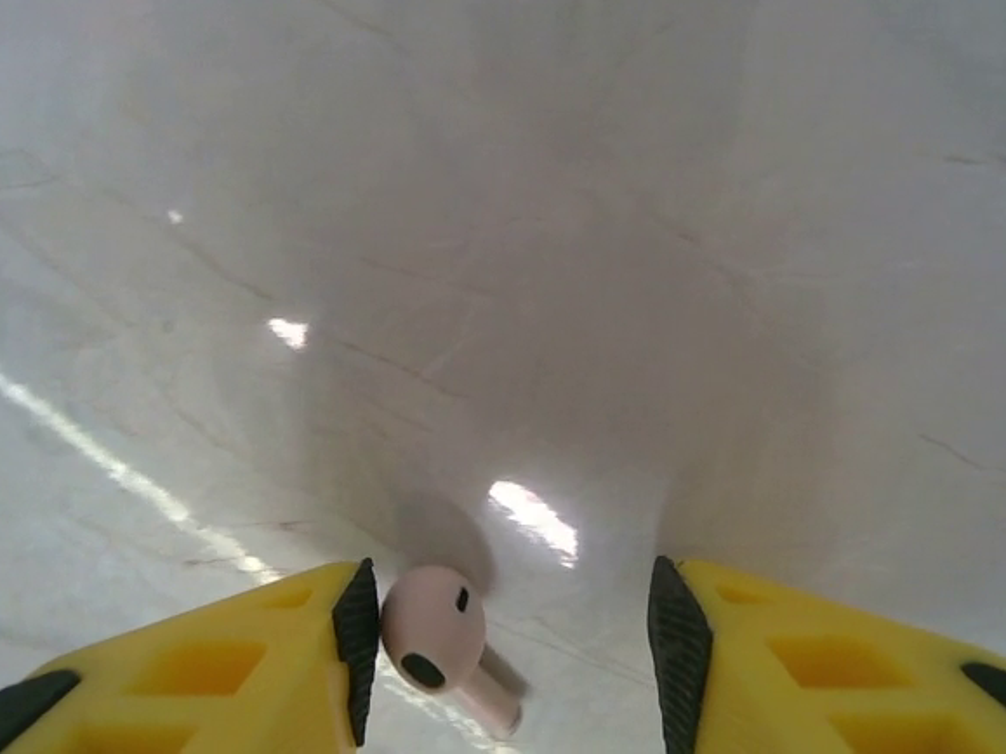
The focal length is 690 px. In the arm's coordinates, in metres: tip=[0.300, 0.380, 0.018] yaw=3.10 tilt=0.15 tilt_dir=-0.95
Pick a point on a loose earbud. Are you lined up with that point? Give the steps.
Loose earbud: at (431, 626)
Going straight down, the gripper lands at: (514, 575)
Error right in the picture ≈ -0.010 m
Error up in the picture ≈ 0.001 m
Picture right, in the arm's axes = (cos(yaw), sin(yaw)) = (cos(3.10), sin(3.10)) = (-0.999, 0.042)
Picture up, in the arm's axes = (-sin(yaw), cos(yaw)) = (-0.042, -0.999)
Move = error right × picture right + error up × picture up = -0.010 × (-0.999, 0.042) + 0.001 × (-0.042, -0.999) = (0.010, -0.001) m
Goal = tip + move = (0.300, 0.380) + (0.010, -0.001) = (0.310, 0.379) m
Distance to move = √(0.010² + (-0.001)²) = 0.010 m
Lined up (within 0.02 m)? 0.010 < 0.02, so yes
